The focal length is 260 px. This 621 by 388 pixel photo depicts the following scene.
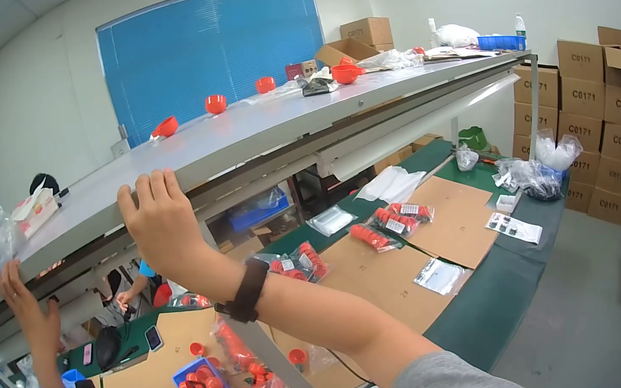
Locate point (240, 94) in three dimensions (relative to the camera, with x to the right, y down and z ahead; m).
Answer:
(-0.722, -0.994, 2.451)

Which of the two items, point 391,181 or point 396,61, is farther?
point 391,181

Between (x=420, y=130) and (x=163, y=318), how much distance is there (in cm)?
137.3

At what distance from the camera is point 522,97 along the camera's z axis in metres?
1.725

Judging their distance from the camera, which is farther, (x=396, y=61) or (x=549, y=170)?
(x=549, y=170)

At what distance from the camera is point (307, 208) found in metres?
2.932

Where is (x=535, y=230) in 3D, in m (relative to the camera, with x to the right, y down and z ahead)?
(1.103, 0.204, 0.935)

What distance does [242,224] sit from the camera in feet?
7.783

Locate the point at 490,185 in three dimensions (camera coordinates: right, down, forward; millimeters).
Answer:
(1117, -37, 1364)

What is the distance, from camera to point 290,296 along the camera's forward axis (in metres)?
0.256

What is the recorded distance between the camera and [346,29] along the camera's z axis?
265.5 centimetres

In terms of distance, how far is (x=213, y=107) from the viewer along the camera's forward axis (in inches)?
27.25

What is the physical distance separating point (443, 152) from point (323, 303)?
1864mm

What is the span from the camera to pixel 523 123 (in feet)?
6.129

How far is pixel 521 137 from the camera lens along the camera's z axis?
196.0 centimetres

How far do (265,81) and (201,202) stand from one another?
1.795ft

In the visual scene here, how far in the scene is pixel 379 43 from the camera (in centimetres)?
253.2

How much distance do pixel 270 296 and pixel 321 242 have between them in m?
1.126

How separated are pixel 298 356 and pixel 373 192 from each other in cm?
111.7

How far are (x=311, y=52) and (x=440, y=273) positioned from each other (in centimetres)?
257.6

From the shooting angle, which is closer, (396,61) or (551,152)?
(396,61)
